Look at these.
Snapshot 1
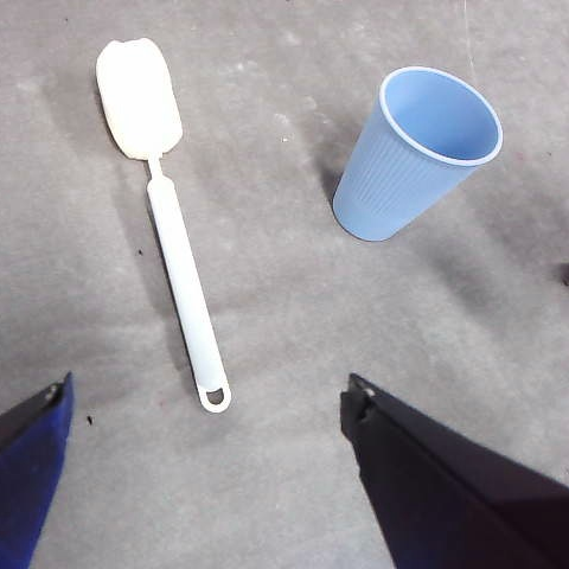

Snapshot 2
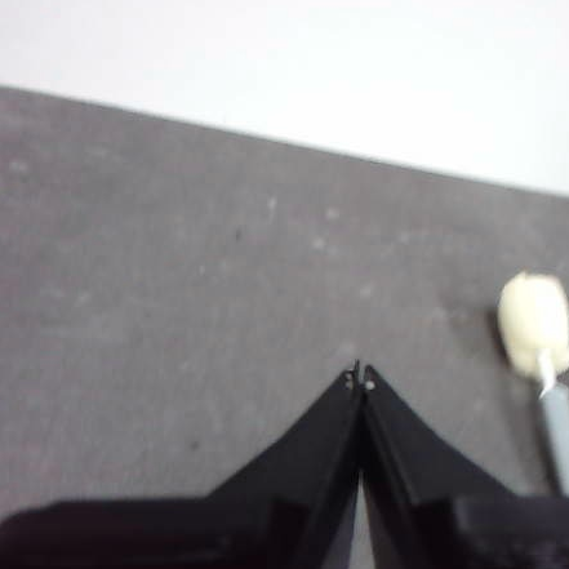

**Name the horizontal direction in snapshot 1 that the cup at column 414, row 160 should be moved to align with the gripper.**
Left.

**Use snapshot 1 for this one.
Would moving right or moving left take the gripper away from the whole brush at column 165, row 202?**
Right.

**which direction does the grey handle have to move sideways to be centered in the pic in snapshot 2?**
Left.

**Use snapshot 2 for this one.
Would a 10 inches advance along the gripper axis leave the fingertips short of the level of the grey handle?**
No.

